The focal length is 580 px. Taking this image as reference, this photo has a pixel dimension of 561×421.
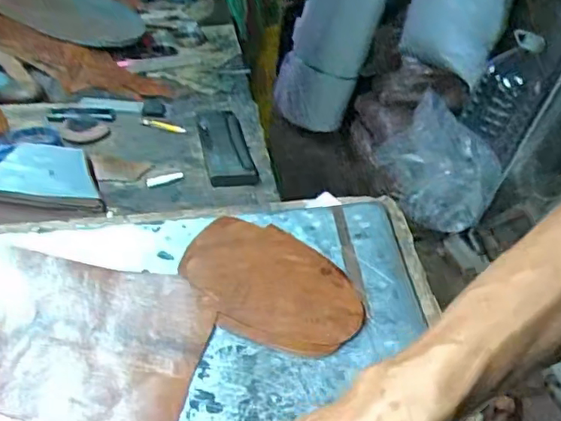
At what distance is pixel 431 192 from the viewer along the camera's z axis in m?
1.730

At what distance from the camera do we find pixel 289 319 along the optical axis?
1.553ft

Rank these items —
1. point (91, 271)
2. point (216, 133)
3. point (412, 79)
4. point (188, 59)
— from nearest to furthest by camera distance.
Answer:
point (91, 271)
point (216, 133)
point (188, 59)
point (412, 79)

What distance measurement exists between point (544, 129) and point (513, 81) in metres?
0.163

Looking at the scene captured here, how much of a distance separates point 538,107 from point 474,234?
16.51 inches

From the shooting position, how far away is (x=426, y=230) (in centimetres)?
178.2

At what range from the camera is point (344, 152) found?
2177 millimetres

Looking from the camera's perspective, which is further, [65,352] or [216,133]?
[216,133]

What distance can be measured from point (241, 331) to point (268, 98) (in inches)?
68.21

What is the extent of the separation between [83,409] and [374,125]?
1.871 m

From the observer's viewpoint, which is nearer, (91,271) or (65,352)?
(65,352)

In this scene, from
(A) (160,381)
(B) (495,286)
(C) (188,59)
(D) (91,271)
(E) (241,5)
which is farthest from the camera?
(E) (241,5)

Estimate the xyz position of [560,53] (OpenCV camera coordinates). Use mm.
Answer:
(769, -433, 1595)

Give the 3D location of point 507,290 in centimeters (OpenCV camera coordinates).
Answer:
(12.7, 4.5, 32.5)

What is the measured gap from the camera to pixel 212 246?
53.3cm

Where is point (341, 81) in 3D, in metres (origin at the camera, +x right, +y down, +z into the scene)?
(0.230, -0.489, 2.205)

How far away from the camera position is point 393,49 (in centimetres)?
232.8

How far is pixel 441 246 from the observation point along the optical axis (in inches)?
70.38

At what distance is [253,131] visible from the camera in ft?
2.491

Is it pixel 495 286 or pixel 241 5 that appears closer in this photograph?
pixel 495 286

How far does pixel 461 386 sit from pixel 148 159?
1.587ft

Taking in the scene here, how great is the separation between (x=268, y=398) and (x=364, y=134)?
5.958 ft

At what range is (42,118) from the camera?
721mm
